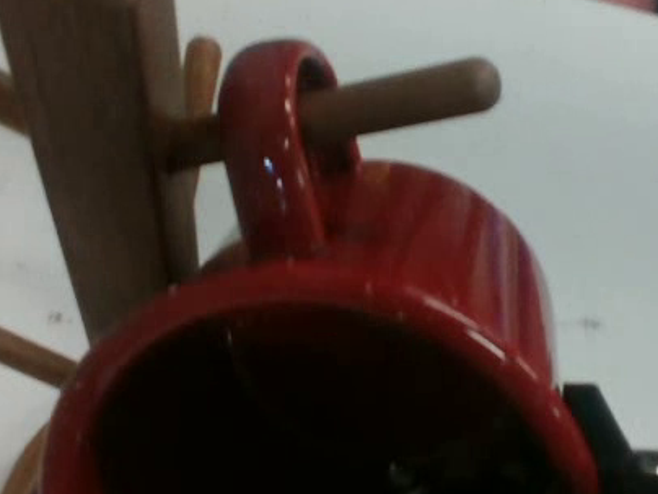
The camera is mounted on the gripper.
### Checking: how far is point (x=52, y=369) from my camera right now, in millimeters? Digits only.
275

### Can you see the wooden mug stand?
yes

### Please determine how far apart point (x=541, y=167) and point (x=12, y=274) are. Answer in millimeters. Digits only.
283

